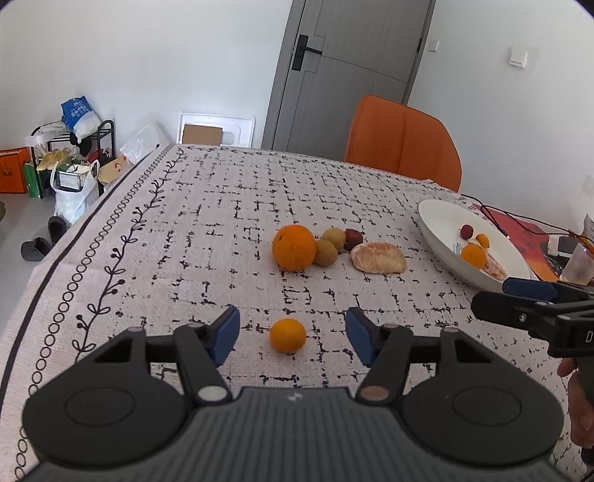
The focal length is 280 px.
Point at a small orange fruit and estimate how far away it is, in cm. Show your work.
Position in the image: (293, 243)
Endpoints: (294, 224), (294, 271)
Size in the image = 271 - 224 = 47 px
Physical size: about 4.2 cm
Distance from the camera = focal length * physical size / size in the image = 280 * 4.2 / 47 = 25.0 cm
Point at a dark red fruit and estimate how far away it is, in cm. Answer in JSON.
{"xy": [467, 231], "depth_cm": 38.4}
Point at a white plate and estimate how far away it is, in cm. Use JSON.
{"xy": [442, 220], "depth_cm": 39.7}
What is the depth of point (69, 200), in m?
1.157
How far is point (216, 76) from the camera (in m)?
1.365
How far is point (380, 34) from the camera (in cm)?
128.4
